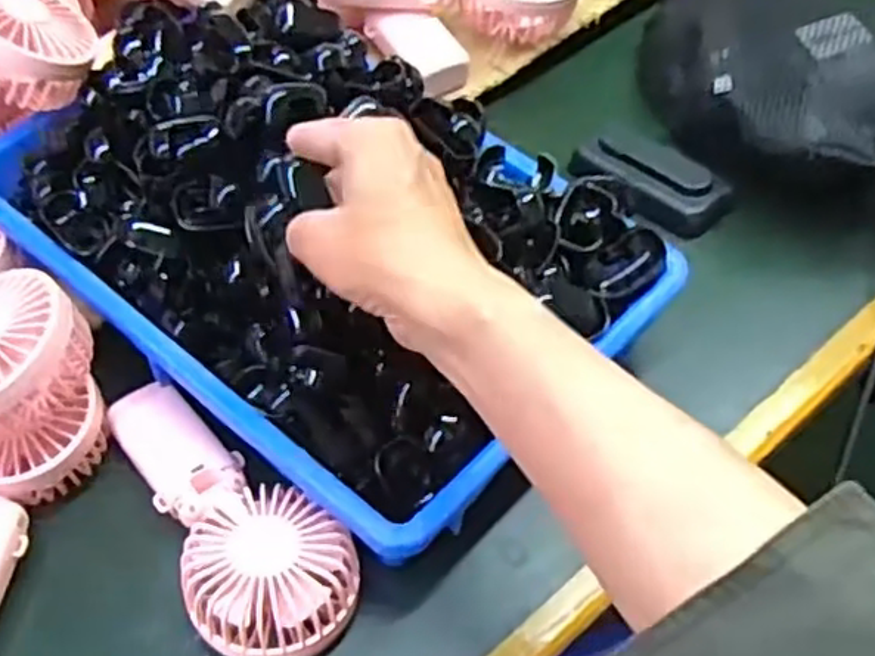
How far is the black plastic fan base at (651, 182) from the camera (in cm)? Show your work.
Endpoints: (590, 141), (718, 222)
Actual span ≈ 10.1 cm
Span in the image = √((718 − 590)² + (222 − 141)²) = 151 px
Focal length ≈ 890 px
Depth = focal length × actual span / span in the image = 890 × 10.1 / 151 = 59.5 cm
